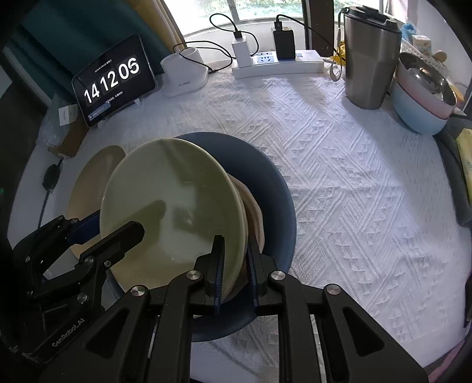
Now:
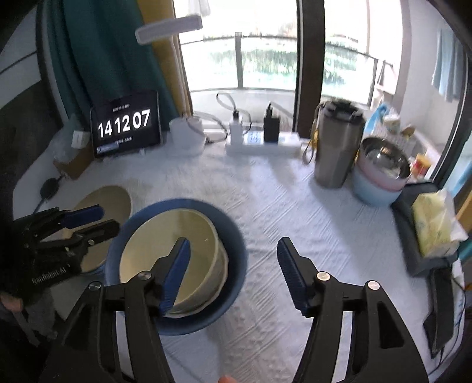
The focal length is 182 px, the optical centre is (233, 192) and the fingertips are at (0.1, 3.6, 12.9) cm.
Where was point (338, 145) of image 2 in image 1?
[374, 55]
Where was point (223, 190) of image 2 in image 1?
[239, 119]
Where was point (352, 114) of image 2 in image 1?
[386, 20]
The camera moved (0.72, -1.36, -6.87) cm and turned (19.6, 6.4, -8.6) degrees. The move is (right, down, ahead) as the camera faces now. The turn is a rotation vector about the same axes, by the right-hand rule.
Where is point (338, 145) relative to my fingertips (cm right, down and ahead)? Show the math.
Match in image 1: (374, 55)
Lens distortion: too large to triangulate
Depth by eye ≈ 26.4 cm
Right of the camera ≈ 17.9 cm
Down from the camera ≈ -8.1 cm
Offset = (right, down, depth) - fingertips = (17.9, -8.1, 26.4) - (0.1, 3.6, 12.9) = (17.8, -11.7, 13.5) cm
Is that point where the fingertips would close? no
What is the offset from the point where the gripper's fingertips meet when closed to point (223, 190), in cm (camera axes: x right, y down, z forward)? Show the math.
Match in image 1: (239, 119)
Lens distortion: small
Corrected for the turn = (239, 119) rotated by (-19.6, -6.4, 8.6) degrees = (224, 185)
Disparity in y = 185 - 190 = -5 px, too small to triangulate
Depth by eye ≈ 35.3 cm
Right of the camera = (x - centre x) · depth / focal length = (223 - 233) · 35.3 / 182 = -1.9 cm
Down from the camera = (y - centre y) · depth / focal length = (190 - 192) · 35.3 / 182 = -0.4 cm
Offset = (right, down, depth) - fingertips = (-1.9, -0.4, 35.3) - (0.1, 3.6, 12.9) = (-2.0, -4.0, 22.4) cm
Is that point where the fingertips would close? no
